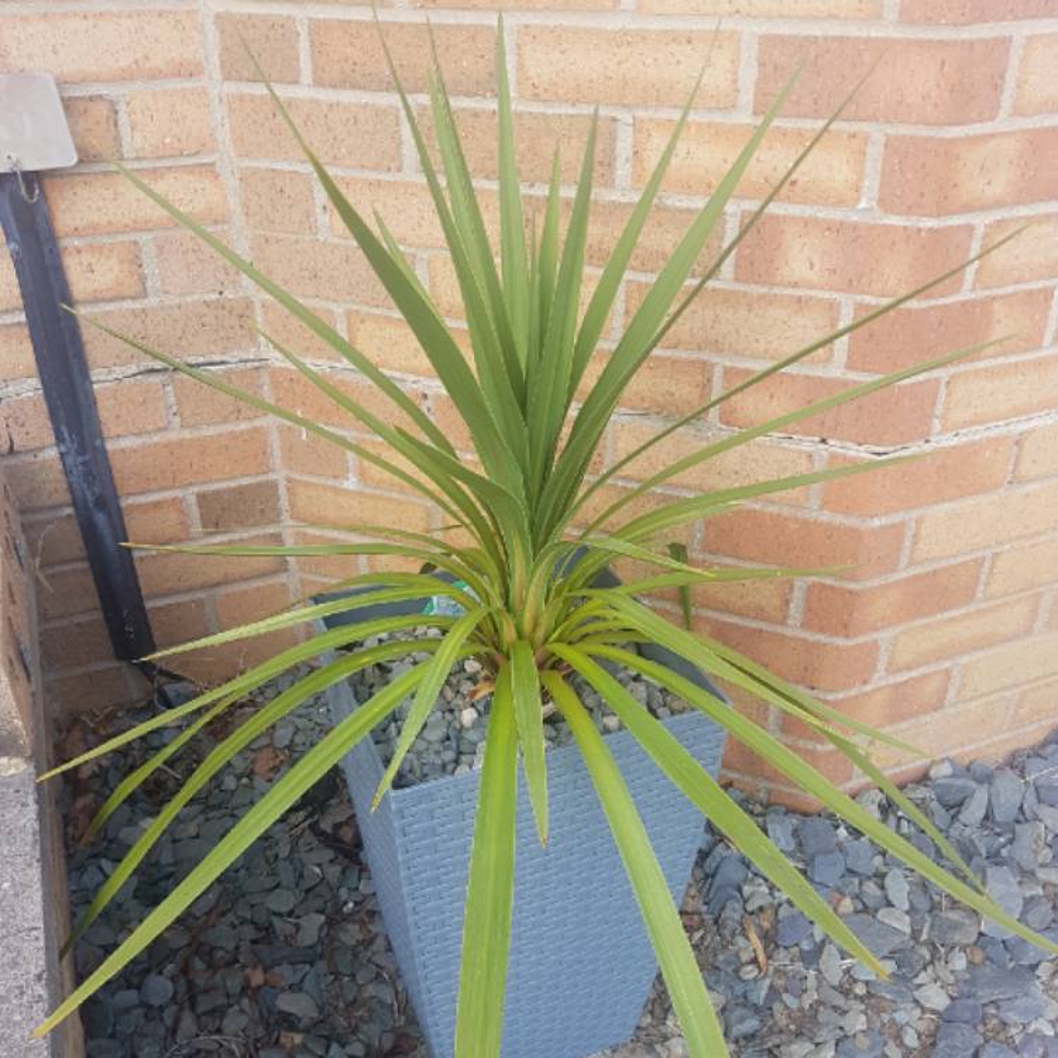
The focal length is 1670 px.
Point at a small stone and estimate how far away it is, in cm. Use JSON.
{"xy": [1003, 897], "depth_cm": 163.5}
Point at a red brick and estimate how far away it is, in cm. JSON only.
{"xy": [890, 82], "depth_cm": 136.9}
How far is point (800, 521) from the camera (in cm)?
157.4
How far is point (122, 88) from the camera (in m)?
1.551
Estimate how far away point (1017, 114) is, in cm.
139.1
